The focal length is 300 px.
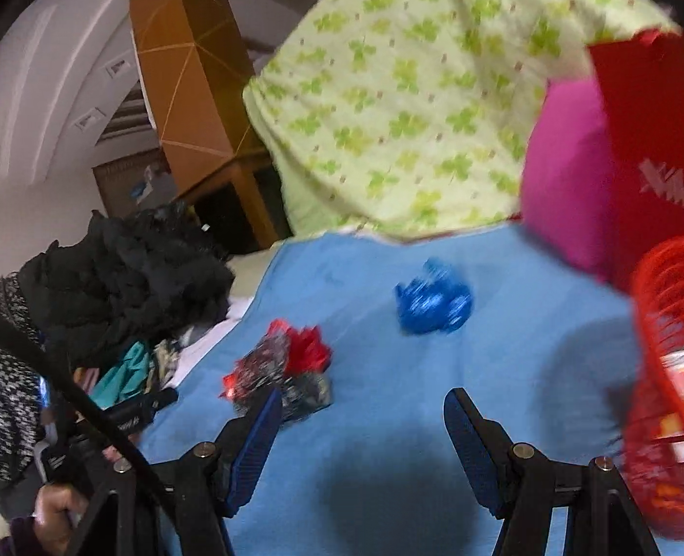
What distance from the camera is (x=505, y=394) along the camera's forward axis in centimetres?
23.7

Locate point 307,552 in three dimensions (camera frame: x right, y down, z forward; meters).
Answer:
(-0.032, 0.215, 0.159)

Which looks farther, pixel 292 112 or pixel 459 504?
pixel 292 112

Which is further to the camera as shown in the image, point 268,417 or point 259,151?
point 259,151

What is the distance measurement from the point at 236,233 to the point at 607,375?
4.060 ft

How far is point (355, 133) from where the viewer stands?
3.209ft

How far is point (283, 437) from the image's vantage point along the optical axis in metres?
0.298

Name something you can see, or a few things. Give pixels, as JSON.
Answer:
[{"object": "red paper bag", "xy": [667, 151]}]

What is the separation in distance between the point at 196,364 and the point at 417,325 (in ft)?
1.663

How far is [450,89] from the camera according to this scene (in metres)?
0.810

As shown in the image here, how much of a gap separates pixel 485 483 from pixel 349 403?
0.866ft

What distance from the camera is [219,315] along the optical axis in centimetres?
79.8

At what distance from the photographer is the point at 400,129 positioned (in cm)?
92.3

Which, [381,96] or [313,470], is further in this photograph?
[381,96]

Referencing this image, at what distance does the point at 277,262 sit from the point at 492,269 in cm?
55.6

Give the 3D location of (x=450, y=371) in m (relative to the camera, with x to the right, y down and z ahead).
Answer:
(0.119, 0.101, 0.300)

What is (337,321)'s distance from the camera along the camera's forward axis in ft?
1.683

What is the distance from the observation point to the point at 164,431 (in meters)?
0.378
